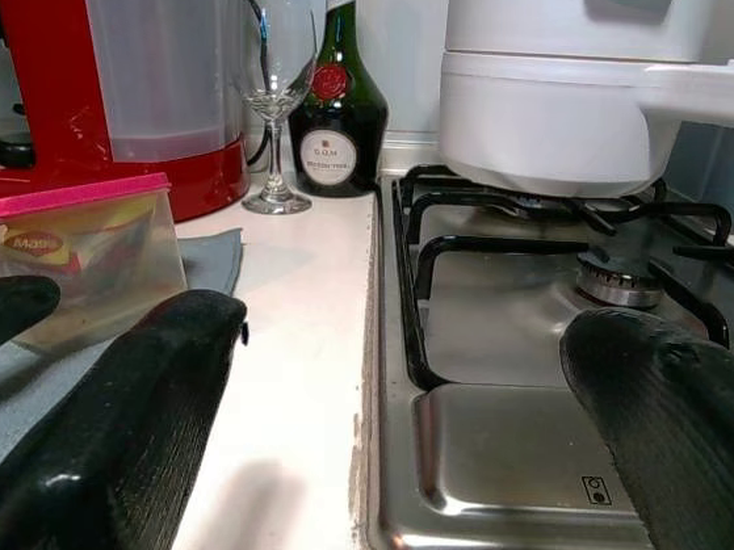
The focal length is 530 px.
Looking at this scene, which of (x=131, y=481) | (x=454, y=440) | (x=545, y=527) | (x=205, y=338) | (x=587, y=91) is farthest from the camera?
(x=587, y=91)

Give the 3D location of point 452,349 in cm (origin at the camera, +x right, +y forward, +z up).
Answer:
(4.1, 25.8, -3.7)

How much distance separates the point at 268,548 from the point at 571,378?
11.3 cm

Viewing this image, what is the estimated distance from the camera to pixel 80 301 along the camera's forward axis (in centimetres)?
24.5

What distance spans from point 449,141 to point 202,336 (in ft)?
1.260

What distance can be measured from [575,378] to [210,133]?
1.371 ft

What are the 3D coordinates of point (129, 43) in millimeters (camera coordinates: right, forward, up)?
(-175, 386, 170)

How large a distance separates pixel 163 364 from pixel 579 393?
0.075m

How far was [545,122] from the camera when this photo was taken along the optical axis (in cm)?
36.9

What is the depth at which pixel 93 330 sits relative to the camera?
0.251m

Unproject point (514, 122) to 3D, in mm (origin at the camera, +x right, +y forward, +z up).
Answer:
(105, 379, 109)

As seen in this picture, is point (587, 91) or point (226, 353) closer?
point (226, 353)

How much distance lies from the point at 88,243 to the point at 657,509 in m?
0.244

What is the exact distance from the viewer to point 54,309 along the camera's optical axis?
225 mm

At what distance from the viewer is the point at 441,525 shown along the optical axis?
0.158 m

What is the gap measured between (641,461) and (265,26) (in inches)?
17.62

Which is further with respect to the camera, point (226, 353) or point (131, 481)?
point (226, 353)

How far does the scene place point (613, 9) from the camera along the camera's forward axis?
33.2 cm

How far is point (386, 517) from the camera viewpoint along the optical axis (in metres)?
0.164

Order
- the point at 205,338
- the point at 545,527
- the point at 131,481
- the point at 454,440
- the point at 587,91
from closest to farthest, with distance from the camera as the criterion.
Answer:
the point at 131,481
the point at 205,338
the point at 545,527
the point at 454,440
the point at 587,91

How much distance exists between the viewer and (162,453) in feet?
0.222

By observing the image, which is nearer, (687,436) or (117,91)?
(687,436)

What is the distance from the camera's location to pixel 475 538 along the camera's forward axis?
15.6cm
